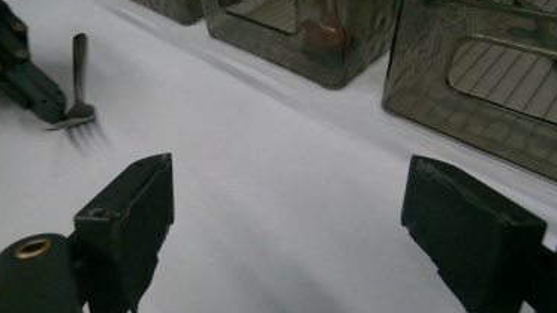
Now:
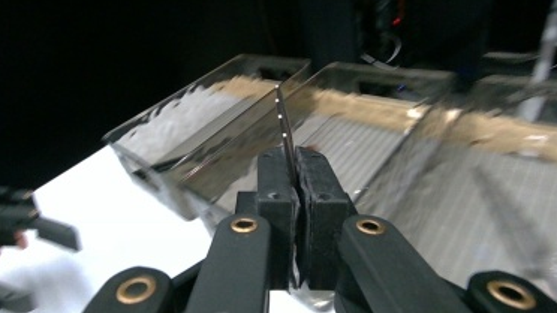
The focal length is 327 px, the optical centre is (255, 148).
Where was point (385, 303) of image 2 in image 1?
on the gripper
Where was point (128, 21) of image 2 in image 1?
out of view
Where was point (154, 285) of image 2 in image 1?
on the gripper
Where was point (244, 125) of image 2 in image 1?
out of view
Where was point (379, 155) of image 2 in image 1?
out of view
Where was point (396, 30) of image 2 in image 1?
out of view
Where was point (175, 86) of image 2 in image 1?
out of view
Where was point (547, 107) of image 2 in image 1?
out of view
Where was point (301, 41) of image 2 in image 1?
out of view
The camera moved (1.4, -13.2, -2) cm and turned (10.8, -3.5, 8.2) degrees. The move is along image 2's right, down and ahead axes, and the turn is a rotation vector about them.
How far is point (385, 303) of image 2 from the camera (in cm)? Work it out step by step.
In image 1: it moves with the camera, so can't triangulate
Depth ≈ 5.2 cm
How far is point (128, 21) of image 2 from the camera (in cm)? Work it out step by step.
In image 1: out of view, so can't triangulate
Depth ≈ 103.1 cm
